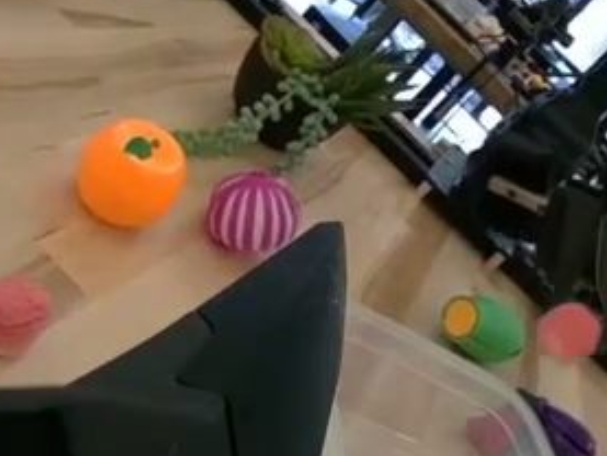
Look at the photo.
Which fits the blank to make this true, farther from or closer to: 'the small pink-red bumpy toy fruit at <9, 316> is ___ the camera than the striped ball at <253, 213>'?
closer to
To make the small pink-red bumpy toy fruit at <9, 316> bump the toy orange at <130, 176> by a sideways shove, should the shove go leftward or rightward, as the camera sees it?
rightward
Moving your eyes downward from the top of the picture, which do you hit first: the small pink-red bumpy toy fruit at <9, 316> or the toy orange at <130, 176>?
the toy orange
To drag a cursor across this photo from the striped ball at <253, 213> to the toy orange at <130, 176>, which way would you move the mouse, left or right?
left
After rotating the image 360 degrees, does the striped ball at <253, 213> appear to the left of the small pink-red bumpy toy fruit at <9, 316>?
no
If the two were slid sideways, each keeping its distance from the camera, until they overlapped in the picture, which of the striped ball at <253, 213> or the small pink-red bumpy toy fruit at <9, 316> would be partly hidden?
the striped ball
